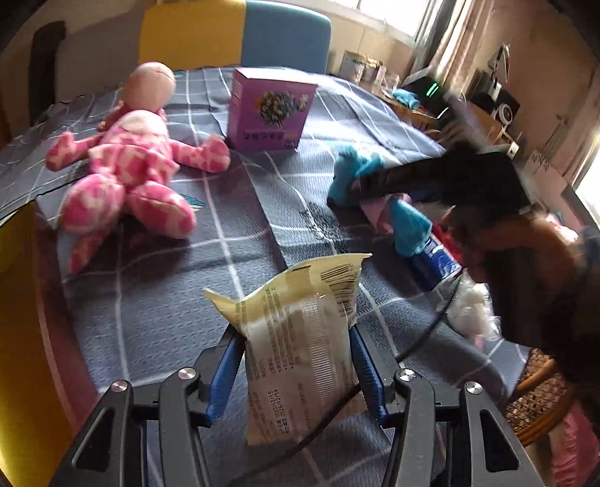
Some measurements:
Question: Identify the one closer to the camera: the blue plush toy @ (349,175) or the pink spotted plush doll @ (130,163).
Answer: The pink spotted plush doll.

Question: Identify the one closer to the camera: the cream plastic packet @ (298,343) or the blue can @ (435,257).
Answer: The cream plastic packet.

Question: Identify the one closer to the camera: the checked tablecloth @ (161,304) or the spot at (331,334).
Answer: The spot at (331,334).

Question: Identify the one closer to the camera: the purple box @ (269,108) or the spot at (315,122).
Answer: The purple box @ (269,108).

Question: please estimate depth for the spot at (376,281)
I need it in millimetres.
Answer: Approx. 217 millimetres.

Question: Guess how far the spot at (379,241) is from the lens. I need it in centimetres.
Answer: Approx. 25.9 centimetres.

